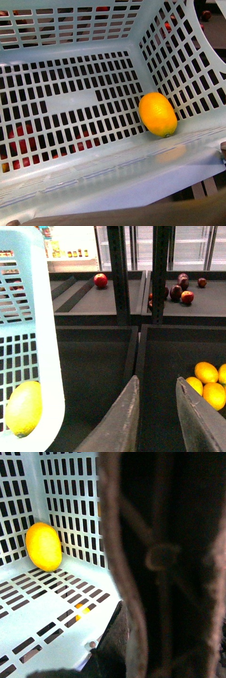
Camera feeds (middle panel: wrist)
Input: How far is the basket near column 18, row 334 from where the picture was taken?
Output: 14.2 inches
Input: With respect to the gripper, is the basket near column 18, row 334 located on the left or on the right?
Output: left
